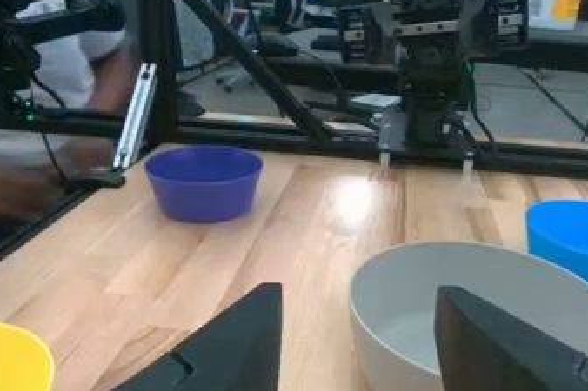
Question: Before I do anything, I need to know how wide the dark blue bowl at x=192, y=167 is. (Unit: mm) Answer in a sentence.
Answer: Width-wise, the dark blue bowl at x=192, y=167 comes in at 99 mm.

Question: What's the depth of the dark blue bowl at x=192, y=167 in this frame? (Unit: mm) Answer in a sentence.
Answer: The estimated depth of the dark blue bowl at x=192, y=167 from the camera is 613 mm.

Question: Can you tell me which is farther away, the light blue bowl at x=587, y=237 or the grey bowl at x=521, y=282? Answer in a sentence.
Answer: Of the light blue bowl at x=587, y=237 and the grey bowl at x=521, y=282, the one with the larger depth is the light blue bowl.

